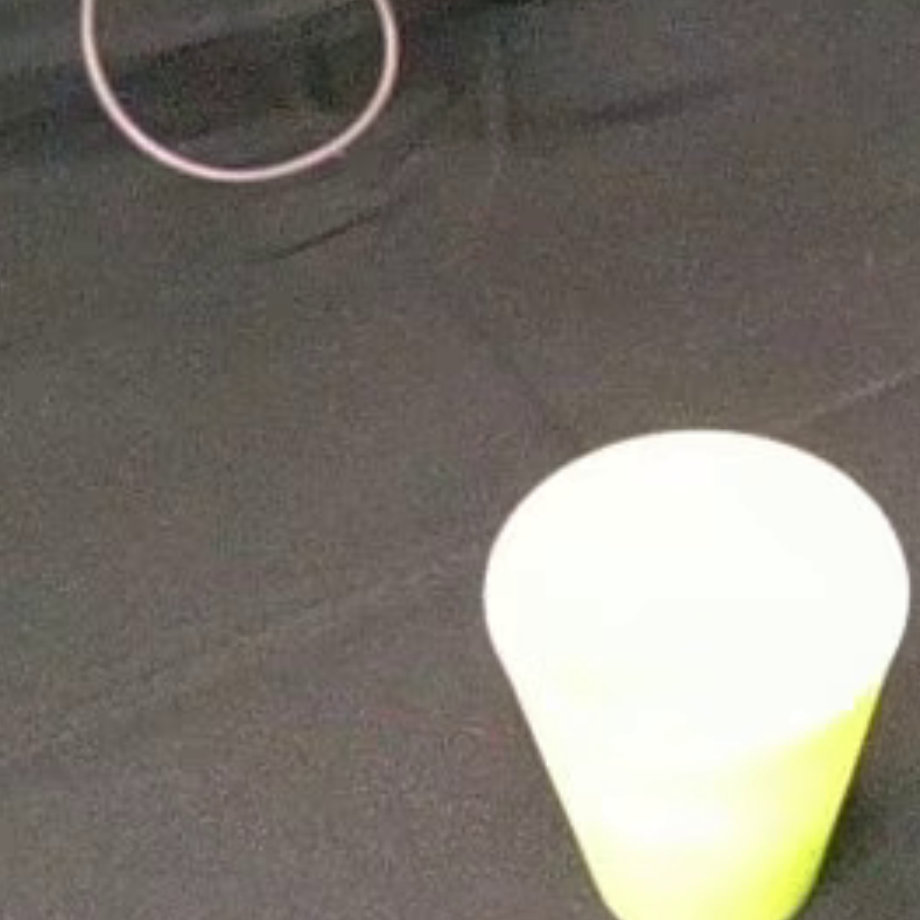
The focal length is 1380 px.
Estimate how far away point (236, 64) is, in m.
0.487
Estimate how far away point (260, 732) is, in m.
0.297
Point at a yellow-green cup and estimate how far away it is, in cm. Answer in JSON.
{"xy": [652, 561], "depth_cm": 22.8}
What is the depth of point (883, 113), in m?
0.440
